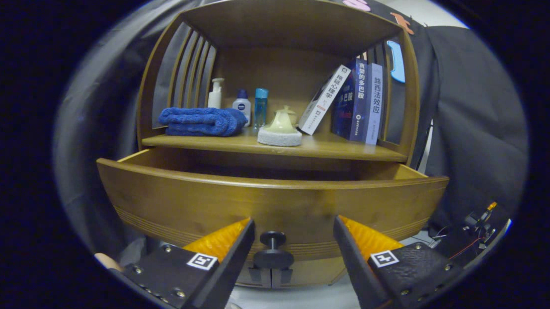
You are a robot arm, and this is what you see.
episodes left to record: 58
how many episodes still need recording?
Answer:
58 episodes
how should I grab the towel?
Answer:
Pinch a thick fold from above and lift slowly, keeping clear of the bottles behind it.
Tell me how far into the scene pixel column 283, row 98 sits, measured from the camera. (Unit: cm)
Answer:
Estimated at 55.5 cm.
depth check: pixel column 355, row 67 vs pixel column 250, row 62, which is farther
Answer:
That would be pixel column 250, row 62.
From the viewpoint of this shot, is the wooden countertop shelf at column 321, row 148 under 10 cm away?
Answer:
nope
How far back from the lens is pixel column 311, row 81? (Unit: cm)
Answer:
53.4 cm or so.
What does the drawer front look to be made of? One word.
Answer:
Wood
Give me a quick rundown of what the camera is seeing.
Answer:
A wooden cabinet with an open drawer fills most of the view. Its shelf holds a folded blue towel, a few bottles, a pale yellowish item with a knob-like top, and some books on the right. Two gripper fingers with orange pads and printed markers reach in from the bottom.
